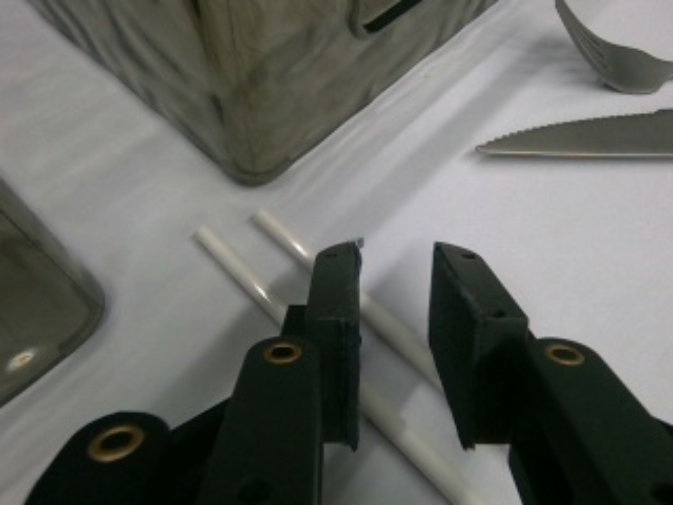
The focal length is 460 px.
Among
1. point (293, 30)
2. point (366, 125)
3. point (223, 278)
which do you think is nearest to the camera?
point (293, 30)

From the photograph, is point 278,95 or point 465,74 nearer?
point 278,95

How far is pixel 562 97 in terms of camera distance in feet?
0.507

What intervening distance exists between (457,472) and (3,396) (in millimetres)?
101

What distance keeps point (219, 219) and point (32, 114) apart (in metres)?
0.065

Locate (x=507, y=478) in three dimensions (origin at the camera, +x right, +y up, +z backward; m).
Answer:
(0.040, -0.052, -0.103)

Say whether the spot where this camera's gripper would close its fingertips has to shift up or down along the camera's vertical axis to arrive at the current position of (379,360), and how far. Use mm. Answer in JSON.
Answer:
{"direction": "down", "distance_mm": 19}

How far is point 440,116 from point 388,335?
0.075 m

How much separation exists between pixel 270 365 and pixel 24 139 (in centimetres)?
11.3

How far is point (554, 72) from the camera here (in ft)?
0.522

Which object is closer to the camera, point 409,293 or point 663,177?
point 409,293

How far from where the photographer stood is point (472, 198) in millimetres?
134

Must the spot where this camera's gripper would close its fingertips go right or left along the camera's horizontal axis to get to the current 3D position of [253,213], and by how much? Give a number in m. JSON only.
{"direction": "left", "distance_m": 0.037}

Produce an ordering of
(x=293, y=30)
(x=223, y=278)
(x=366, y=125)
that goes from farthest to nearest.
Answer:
(x=366, y=125), (x=223, y=278), (x=293, y=30)

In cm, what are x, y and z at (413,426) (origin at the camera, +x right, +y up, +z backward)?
(1.8, -4.1, -10.7)

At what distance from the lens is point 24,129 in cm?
13.2

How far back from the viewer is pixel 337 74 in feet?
0.383

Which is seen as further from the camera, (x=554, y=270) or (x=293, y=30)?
(x=554, y=270)

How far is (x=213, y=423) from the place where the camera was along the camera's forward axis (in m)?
0.066

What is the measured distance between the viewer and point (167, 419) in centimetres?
10.3

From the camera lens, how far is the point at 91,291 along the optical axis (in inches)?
4.09

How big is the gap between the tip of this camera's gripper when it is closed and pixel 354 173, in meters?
0.039

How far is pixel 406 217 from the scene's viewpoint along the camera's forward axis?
0.130 meters

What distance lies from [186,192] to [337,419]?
8.1cm

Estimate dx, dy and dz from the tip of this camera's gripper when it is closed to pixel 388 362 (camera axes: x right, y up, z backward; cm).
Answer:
(-0.2, -2.0, 0.0)

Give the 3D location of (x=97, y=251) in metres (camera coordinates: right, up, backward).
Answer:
(-0.061, 0.000, -0.119)

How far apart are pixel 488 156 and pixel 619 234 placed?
4.5cm
